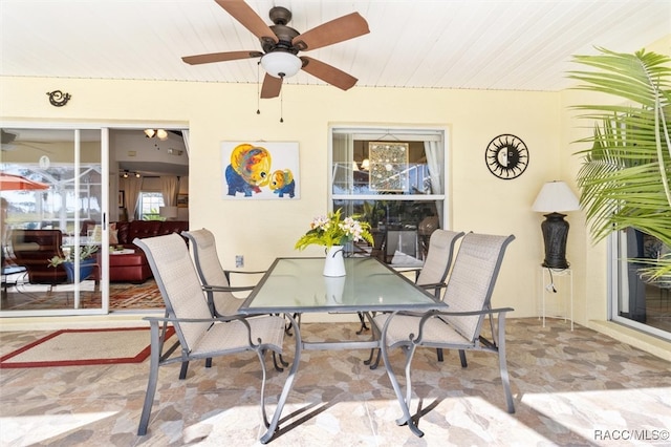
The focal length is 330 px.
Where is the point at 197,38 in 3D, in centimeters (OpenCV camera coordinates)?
(-109, -147, 260)

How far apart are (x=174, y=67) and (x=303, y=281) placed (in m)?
2.48

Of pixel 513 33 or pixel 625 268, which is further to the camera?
pixel 625 268

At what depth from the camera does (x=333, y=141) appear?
12.3 ft

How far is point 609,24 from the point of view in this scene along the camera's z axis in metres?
2.42

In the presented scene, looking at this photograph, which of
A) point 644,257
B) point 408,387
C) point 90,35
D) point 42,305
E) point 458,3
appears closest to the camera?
point 408,387

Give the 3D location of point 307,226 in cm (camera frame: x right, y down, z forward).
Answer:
(-30, 3, 353)

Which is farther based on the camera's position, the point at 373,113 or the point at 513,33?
the point at 373,113

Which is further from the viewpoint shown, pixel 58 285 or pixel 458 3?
pixel 58 285

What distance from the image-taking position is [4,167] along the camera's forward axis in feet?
11.4

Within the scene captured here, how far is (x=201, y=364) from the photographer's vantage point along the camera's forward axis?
251cm

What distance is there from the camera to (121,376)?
236cm

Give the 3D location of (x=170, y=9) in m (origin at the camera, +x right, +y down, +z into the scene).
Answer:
(-1.12, -1.45, 2.23)

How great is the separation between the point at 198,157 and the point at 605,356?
411 cm

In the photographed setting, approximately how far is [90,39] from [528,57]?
12.0 ft

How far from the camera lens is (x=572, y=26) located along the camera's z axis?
2.44 m

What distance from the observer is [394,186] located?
3797mm

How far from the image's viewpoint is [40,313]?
137 inches

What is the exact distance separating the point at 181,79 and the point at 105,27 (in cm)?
95

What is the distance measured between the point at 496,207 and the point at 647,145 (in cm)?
257

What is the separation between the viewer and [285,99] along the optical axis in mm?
3502

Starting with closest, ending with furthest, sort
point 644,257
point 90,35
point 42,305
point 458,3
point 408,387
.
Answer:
point 408,387, point 458,3, point 90,35, point 644,257, point 42,305

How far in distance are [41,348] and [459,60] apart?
14.7 ft
